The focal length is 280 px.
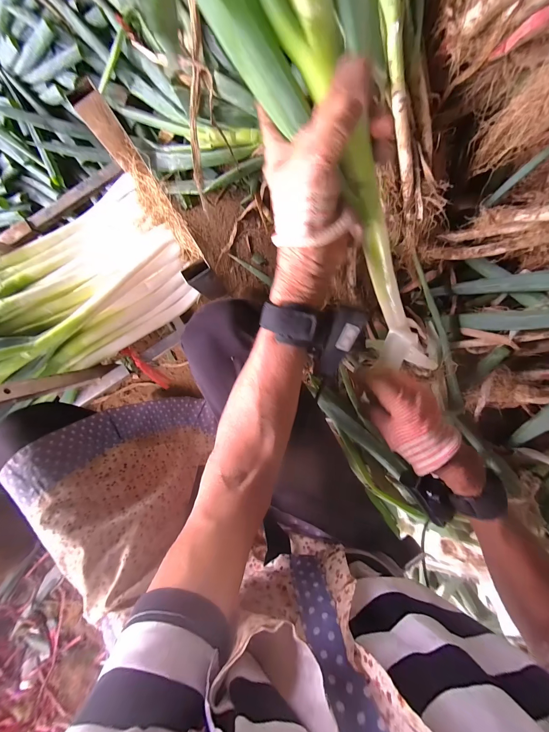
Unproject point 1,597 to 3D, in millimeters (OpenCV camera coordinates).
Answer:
(-715, 606, 721)

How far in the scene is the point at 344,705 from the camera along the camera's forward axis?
0.16m

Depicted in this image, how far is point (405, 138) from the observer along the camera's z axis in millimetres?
447

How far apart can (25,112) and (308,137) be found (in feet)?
2.47

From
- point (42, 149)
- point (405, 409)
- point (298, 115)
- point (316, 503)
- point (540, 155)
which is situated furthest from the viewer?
point (42, 149)

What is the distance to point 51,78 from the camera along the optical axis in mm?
560

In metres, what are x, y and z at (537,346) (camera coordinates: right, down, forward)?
(0.514, -0.038, 0.538)

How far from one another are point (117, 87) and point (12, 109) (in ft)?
0.69

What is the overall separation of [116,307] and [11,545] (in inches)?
27.75

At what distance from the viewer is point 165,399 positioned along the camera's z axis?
50.4cm

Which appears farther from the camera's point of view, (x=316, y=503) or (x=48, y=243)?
(x=48, y=243)

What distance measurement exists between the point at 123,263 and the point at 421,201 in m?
0.53

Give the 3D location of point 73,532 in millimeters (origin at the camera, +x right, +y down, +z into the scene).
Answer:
(-240, 200, 330)

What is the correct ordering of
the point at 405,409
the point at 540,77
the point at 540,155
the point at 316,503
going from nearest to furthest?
the point at 405,409 < the point at 316,503 < the point at 540,77 < the point at 540,155

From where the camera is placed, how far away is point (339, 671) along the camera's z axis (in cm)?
17.5

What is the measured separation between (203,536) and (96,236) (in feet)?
1.77

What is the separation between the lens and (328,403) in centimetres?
64.1

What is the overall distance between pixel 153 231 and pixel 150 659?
544 mm

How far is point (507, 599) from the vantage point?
286mm

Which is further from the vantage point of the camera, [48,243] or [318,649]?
[48,243]

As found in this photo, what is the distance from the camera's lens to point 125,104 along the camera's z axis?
586 millimetres

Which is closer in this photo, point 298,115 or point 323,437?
point 298,115

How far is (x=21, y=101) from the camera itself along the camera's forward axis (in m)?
0.56
